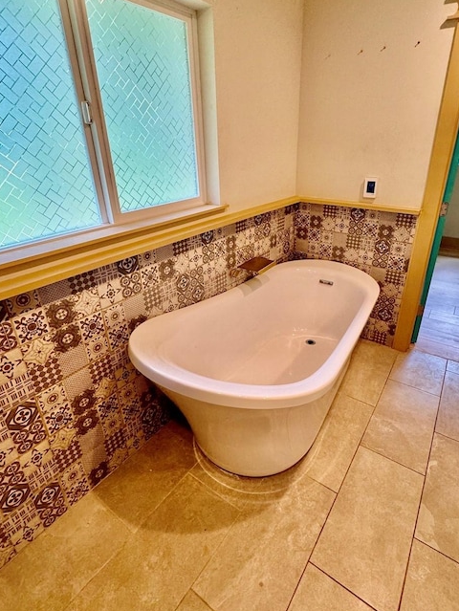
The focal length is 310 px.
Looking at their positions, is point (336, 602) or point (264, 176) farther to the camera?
point (264, 176)

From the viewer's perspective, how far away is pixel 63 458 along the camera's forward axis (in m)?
1.28

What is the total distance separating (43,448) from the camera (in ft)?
3.95

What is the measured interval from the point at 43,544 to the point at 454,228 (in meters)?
4.87

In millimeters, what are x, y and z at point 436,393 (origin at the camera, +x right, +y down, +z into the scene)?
(1196, 496, 1783)

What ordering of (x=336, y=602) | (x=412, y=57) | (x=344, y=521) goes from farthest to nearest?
(x=412, y=57), (x=344, y=521), (x=336, y=602)

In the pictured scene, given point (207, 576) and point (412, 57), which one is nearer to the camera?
point (207, 576)

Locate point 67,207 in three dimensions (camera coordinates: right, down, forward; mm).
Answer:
(-605, -374, 1193)

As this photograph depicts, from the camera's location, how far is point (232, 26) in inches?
53.8

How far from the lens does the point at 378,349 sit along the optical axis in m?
2.19

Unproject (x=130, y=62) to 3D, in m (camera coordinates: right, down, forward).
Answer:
(-0.39, -0.97, 1.20)

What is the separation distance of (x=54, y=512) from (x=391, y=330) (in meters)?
2.09

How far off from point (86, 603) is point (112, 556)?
13 centimetres

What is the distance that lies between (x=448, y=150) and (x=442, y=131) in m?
0.11

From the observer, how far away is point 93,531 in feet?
4.24

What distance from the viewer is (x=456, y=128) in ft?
5.11

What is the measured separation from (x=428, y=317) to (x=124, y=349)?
2.34m

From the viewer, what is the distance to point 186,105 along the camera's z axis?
1.42 metres

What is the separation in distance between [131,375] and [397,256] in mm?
1726

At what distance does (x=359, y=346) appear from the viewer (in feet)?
7.32

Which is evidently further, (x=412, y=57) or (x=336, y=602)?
(x=412, y=57)

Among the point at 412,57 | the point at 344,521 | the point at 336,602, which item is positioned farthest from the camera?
the point at 412,57

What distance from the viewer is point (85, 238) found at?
3.87 ft
